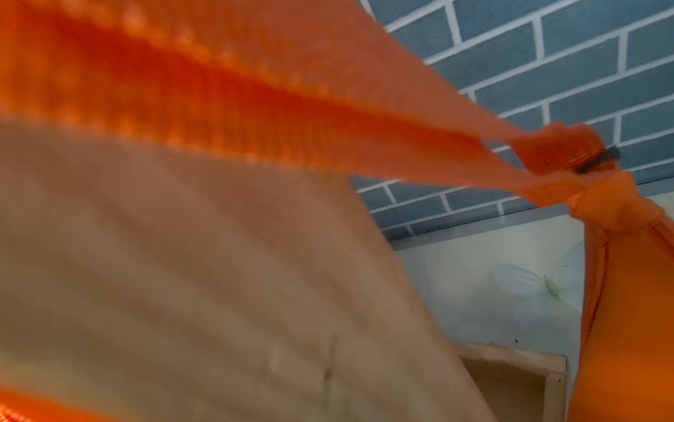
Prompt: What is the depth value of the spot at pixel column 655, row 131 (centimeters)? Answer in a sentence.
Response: Seen from the camera, the spot at pixel column 655, row 131 lies at a depth of 40.0 cm.

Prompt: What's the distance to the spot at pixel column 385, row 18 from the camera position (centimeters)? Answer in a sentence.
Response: In this image, the depth of the spot at pixel column 385, row 18 is roughly 34.7 cm.

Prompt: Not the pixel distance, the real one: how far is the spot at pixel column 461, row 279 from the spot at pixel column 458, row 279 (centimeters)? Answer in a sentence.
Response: Measured point to point, the spot at pixel column 461, row 279 and the spot at pixel column 458, row 279 are 0.4 cm apart.

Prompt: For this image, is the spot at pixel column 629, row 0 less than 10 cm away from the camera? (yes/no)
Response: No

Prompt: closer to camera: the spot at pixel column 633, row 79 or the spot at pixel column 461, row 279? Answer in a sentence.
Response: From the camera's viewpoint, the closer of the spot at pixel column 633, row 79 and the spot at pixel column 461, row 279 is the spot at pixel column 633, row 79.

